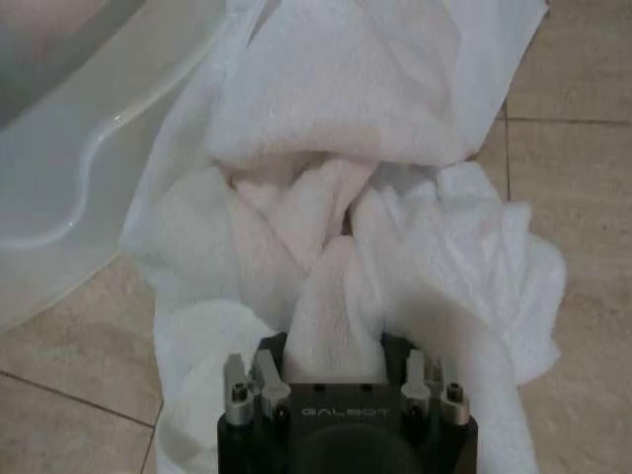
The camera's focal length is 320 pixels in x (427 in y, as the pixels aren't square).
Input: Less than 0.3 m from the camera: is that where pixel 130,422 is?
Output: no
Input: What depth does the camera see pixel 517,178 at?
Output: 0.427 m
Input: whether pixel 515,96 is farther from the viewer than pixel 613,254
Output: yes
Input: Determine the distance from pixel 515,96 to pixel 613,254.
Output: 0.193 m
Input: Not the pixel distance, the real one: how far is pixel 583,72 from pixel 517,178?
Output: 0.136 m
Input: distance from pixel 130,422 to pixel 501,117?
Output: 0.614 m
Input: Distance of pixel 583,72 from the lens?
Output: 0.426 m
